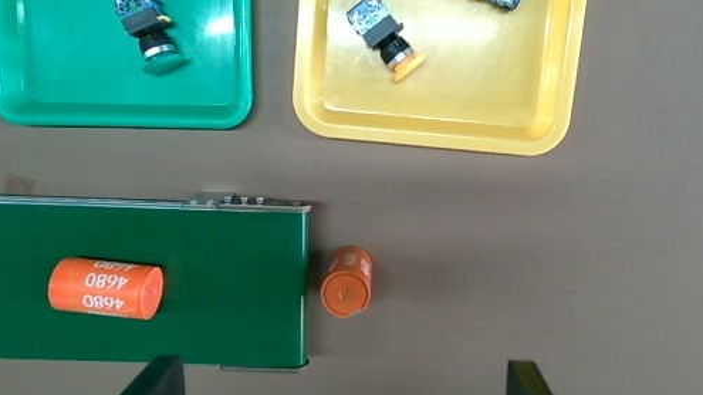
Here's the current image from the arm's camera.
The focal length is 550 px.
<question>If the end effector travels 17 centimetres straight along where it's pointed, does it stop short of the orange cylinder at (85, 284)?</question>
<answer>yes</answer>
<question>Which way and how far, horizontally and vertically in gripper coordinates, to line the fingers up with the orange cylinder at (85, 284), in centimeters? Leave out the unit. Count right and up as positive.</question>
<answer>(-25.1, -7.5)</answer>
